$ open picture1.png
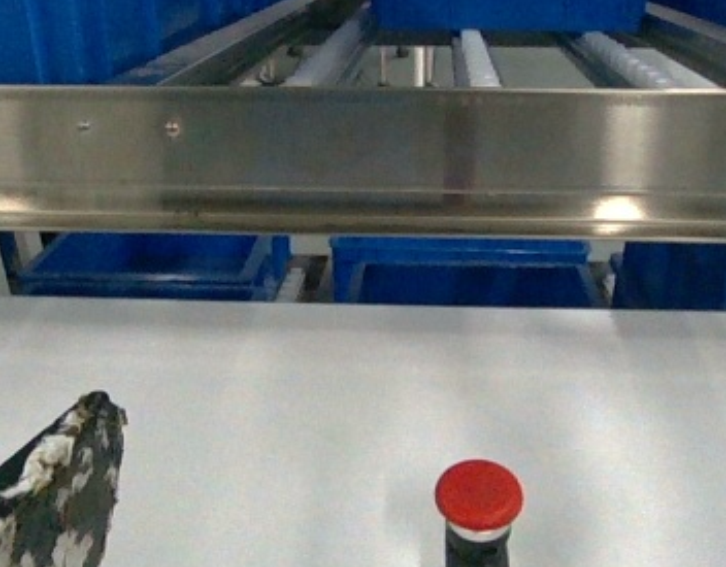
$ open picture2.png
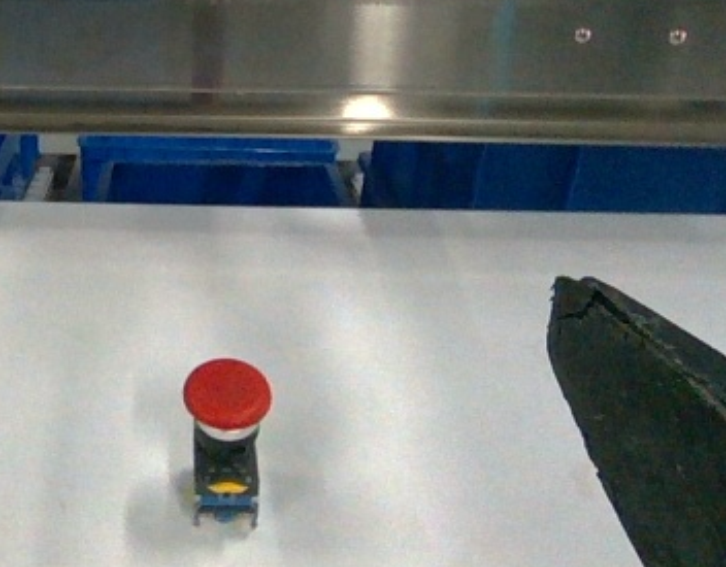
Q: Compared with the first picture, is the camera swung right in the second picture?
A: yes
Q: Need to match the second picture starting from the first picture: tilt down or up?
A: down
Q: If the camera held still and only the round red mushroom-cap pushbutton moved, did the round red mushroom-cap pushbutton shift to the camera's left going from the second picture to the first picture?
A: no
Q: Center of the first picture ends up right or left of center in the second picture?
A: left
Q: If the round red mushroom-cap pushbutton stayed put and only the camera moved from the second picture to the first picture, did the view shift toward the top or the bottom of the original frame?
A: the top
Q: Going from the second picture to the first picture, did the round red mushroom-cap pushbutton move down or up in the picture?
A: down
